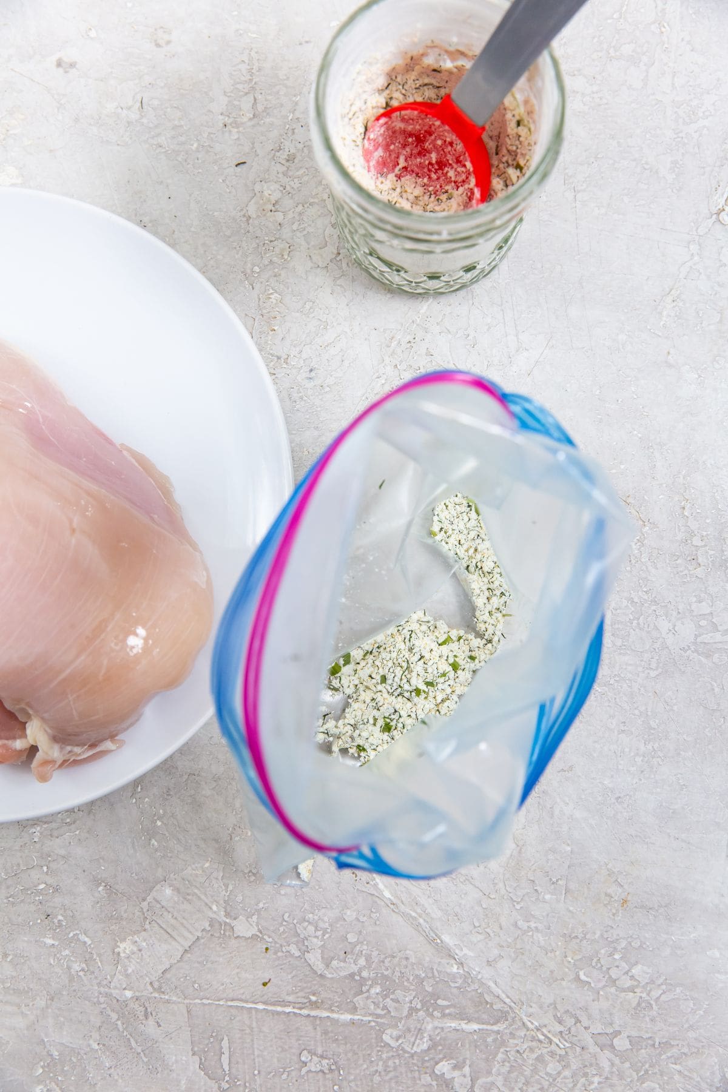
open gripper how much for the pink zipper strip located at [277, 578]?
0.3 cm.
